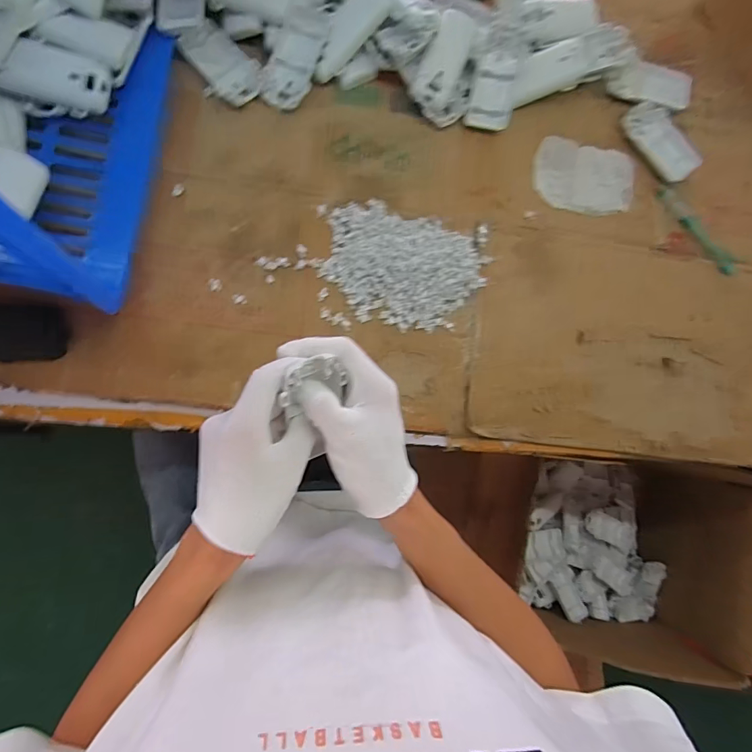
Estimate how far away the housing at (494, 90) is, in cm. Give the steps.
Endpoints: (503, 50), (484, 131)
Physical size ≈ 9.2 cm
Size in the image = sqrt((503 - 484)^2 + (131 - 50)^2) = 83 px
Focal length ≈ 440 px
Distance from the camera = focal length * physical size / size in the image = 440 * 9.2 / 83 = 48.8 cm
